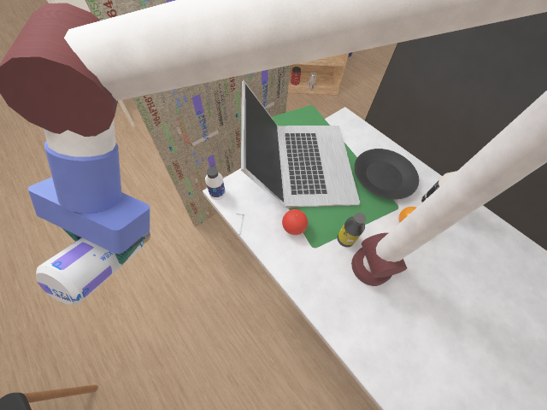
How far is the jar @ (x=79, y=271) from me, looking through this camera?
324 millimetres

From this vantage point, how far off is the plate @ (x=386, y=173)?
874 millimetres

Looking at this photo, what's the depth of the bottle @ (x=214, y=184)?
733 millimetres

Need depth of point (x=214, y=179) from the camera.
726 millimetres

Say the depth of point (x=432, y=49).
924 millimetres

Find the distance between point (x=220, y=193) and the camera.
778 millimetres

